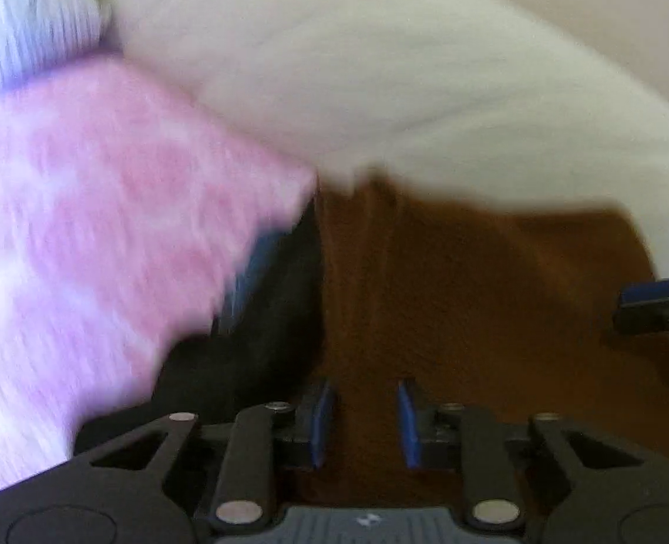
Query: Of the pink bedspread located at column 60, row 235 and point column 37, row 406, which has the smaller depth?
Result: Point column 37, row 406.
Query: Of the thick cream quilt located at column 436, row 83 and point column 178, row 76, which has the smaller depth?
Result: The thick cream quilt located at column 436, row 83.
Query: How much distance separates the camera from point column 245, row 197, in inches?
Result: About 21 in.
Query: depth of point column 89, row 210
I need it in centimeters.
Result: About 46 cm.
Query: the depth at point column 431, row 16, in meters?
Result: About 0.42 m.
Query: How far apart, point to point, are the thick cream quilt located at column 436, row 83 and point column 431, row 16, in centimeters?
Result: About 8 cm.
